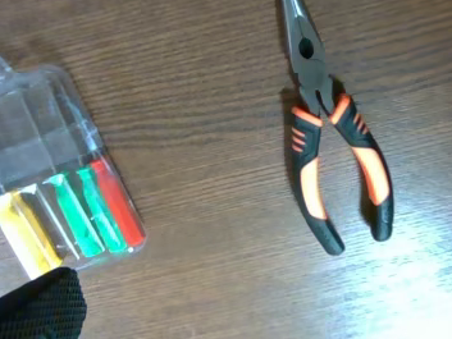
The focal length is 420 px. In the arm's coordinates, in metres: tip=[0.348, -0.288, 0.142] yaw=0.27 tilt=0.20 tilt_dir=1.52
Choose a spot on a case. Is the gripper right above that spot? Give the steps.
Case: pixel (23, 141)
Spot straight below the gripper: (264, 137)
Offset right in the image ≈ -0.135 m
Offset up in the image ≈ 0.000 m
Image right, in the arm's axes = (cos(yaw), sin(yaw)) = (cos(0.27), sin(0.27)) = (0.964, 0.267)
Image up, in the arm's axes = (-sin(yaw), cos(yaw)) = (-0.267, 0.964)
Move = offset right × image right + offset up × image up = -0.135 × (0.964, 0.267) + 0.000 × (-0.267, 0.964) = (-0.130, -0.036) m
Target = tip + move = (0.348, -0.288) + (-0.130, -0.036) = (0.218, -0.324) m
Length of the move = √((-0.130)² + (-0.036)²) = 0.135 m
Lined up (within 0.02 m)? 0.135 ≥ 0.02, so no
